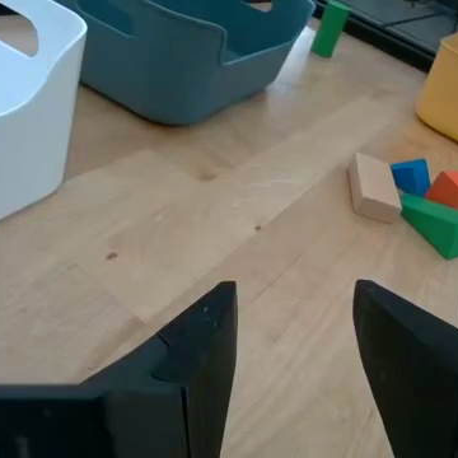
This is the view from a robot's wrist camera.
> Estimate the distance between the fingertips and the blue block at (410, 172).
9.6 inches
> Could you tell me how far to the left or right the tan block at (375, 199) is from the fingers?
right: 2.8 inches
> From this vantage point, how far off is the tan block at (375, 199)?
10.8 inches
